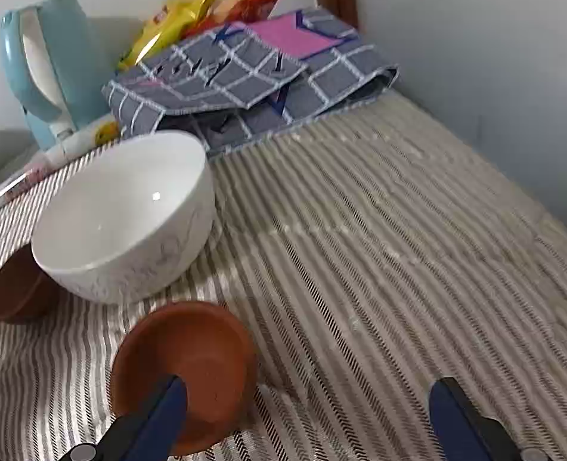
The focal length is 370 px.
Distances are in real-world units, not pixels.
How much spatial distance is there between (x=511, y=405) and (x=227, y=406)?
0.430ft

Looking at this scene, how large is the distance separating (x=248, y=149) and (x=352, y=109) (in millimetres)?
107

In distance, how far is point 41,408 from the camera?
174 millimetres

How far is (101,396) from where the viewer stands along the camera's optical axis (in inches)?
6.81

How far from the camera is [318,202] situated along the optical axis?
0.246m

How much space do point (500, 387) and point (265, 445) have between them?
0.372 ft

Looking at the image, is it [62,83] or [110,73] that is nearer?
[62,83]

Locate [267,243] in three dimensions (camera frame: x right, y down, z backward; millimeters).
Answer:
(-10, 8, -229)

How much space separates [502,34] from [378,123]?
7.11 inches

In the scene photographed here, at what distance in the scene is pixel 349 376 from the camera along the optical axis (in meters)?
0.159

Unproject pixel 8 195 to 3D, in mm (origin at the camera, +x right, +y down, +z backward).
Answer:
(-349, -58, -371)

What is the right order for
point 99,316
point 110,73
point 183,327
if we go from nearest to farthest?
point 183,327 → point 99,316 → point 110,73

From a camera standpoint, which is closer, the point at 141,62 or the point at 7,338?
the point at 7,338

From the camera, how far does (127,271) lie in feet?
0.559

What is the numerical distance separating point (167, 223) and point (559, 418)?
21.0 centimetres

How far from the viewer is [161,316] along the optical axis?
0.540ft

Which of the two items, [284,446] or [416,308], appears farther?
[416,308]

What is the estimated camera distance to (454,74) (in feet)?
1.317

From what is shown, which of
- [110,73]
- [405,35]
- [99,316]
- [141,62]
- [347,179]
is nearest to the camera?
[99,316]

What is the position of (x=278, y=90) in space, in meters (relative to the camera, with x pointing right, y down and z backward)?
(-0.006, -0.135, -0.337)

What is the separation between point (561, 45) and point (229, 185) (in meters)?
0.321

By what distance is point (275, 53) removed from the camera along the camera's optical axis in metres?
0.346

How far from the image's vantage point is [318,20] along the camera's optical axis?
0.368 meters
